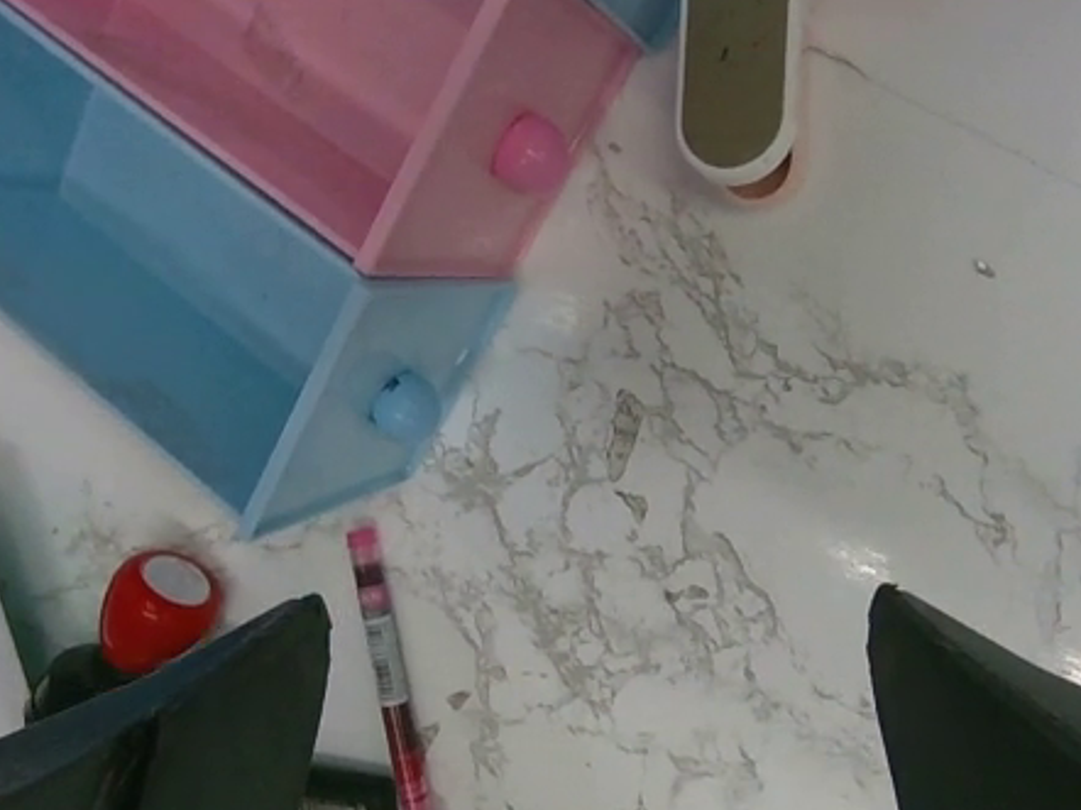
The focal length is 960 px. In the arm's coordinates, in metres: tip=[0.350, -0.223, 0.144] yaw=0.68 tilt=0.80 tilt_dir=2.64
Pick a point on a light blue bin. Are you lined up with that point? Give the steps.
Light blue bin: pixel (226, 331)
Where the gripper would land, going straight down: (770, 496)
Gap right in the picture ~ -0.178 m
Gap up in the picture ~ 0.049 m
Picture right, in the arm's axes = (cos(yaw), sin(yaw)) = (cos(0.68), sin(0.68)) = (0.778, 0.629)
Picture up, in the arm's axes = (-sin(yaw), cos(yaw)) = (-0.629, 0.778)
Move = gap right * picture right + gap up * picture up = -0.178 * (0.778, 0.629) + 0.049 * (-0.629, 0.778) = (-0.169, -0.074) m
New position = tip + move = (0.350, -0.223) + (-0.169, -0.074) = (0.181, -0.297) m
Distance to move = sqrt((-0.169)**2 + (-0.074)**2) = 0.184 m
Lined up (within 0.02 m)? 0.184 >= 0.02, so no
